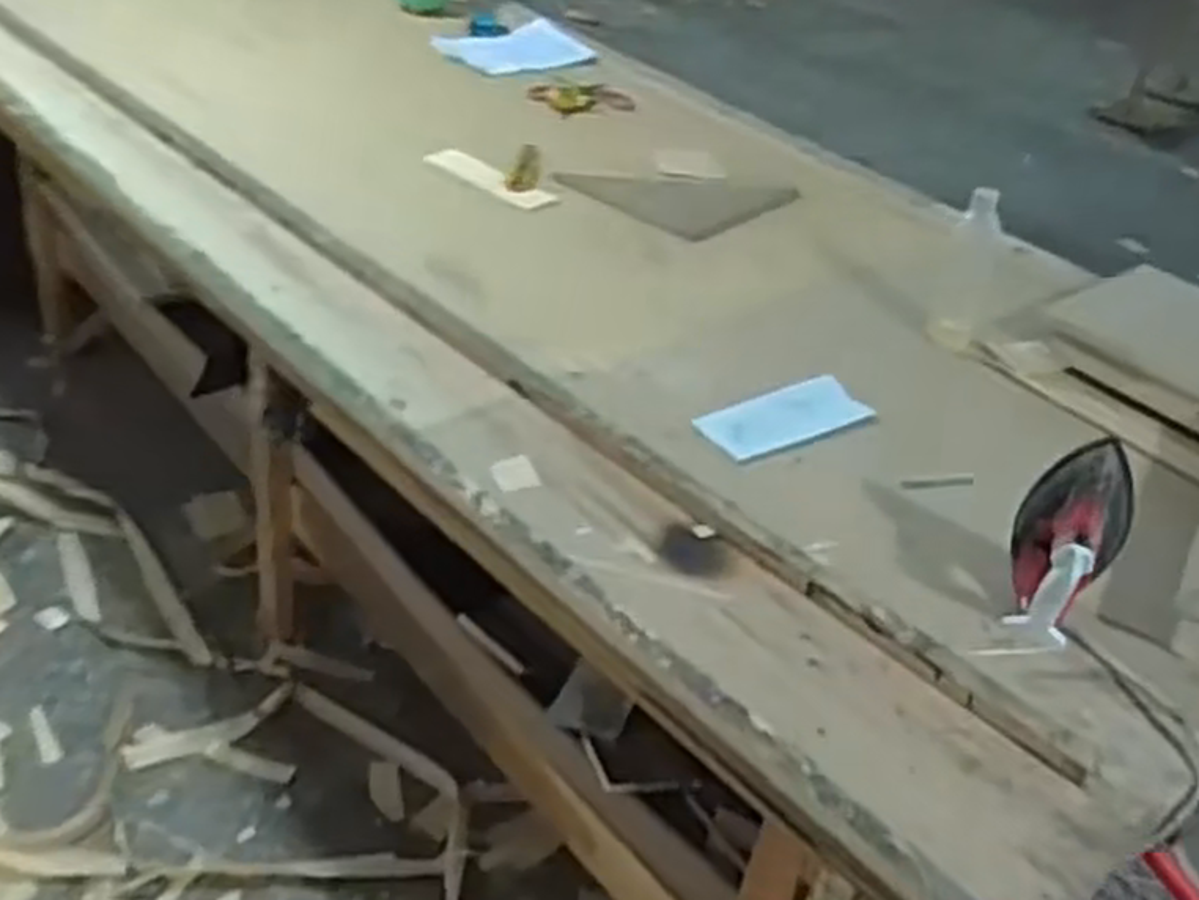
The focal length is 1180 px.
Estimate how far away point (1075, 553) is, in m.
1.133
